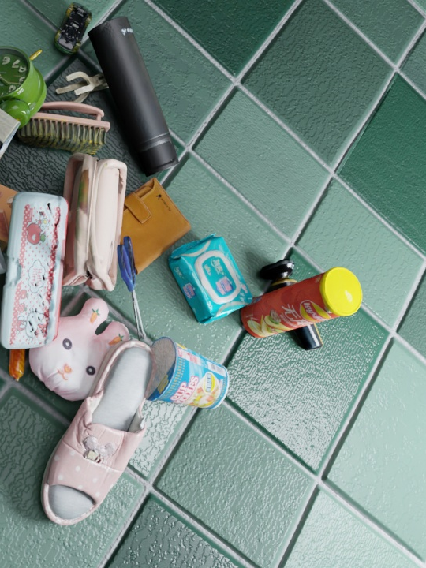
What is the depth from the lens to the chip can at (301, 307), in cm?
111.1
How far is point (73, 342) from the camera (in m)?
1.018
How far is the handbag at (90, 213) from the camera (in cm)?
98.5
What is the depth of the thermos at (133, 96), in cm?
116.0
